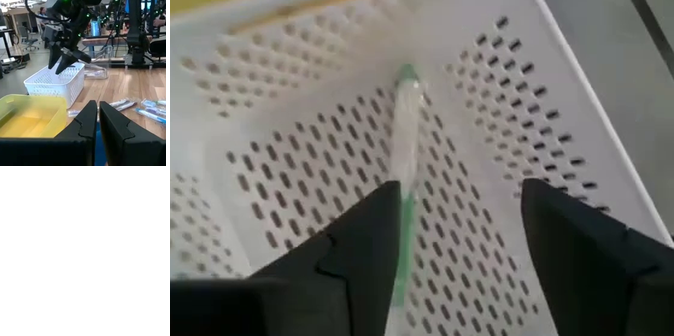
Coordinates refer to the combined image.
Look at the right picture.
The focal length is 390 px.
[INFO] end effector tip to the basket at (278, 53) distance: 9 cm
